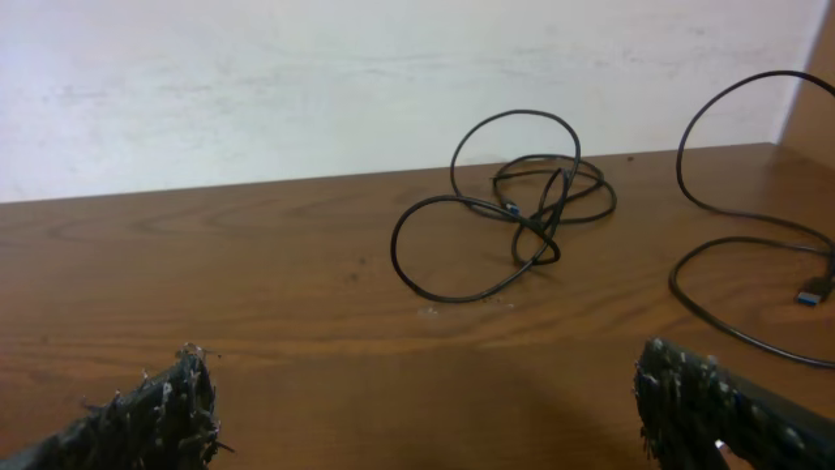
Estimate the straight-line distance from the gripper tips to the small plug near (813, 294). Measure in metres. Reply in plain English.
The small plug near (813, 294) sits 0.403 meters from the gripper's fingertips.
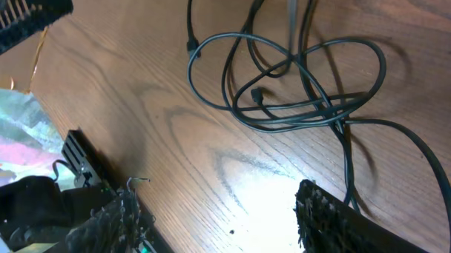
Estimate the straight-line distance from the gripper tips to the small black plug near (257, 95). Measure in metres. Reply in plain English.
The small black plug near (257, 95) sits 0.214 meters from the gripper's fingertips.
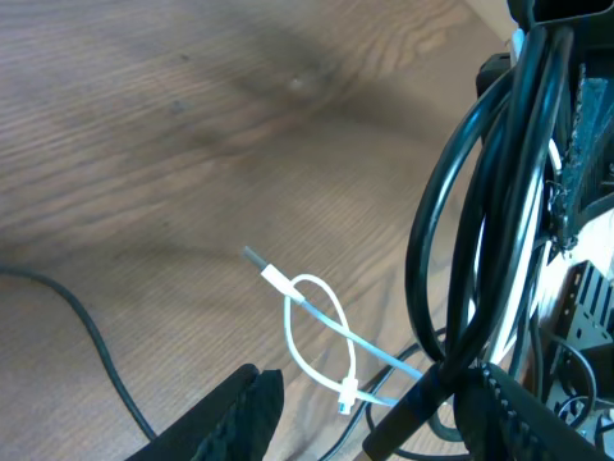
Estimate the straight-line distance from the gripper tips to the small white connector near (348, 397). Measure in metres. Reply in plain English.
The small white connector near (348, 397) sits 0.268 meters from the gripper's fingertips.
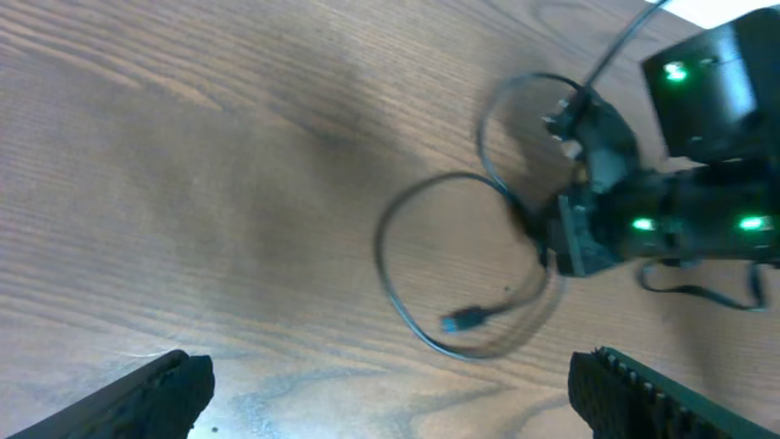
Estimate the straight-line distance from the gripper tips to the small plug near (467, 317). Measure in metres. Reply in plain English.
The small plug near (467, 317) sits 0.263 meters from the gripper's fingertips.
